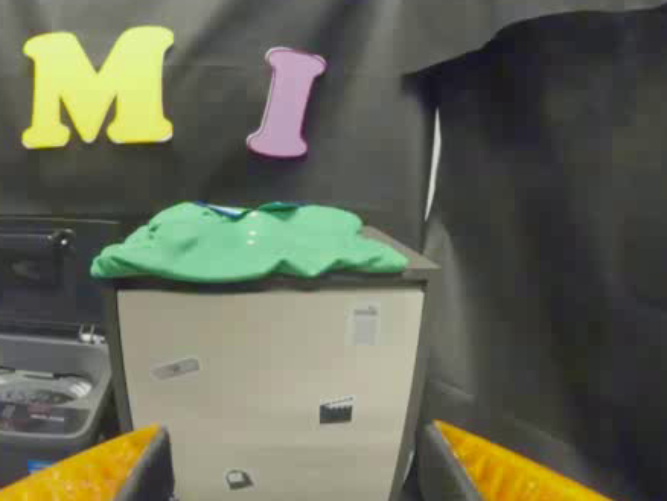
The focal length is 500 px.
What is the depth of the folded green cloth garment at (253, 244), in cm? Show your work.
Real size: about 34.2 cm
Edge pixels: (111, 244), (389, 244)
Size in pixels = 389 - 111 = 278 px
Depth = focal length * real size / size in pixels = 500 * 34.2 / 278 = 61.5 cm
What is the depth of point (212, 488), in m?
0.634
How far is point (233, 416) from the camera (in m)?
0.595
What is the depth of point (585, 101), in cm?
63.6
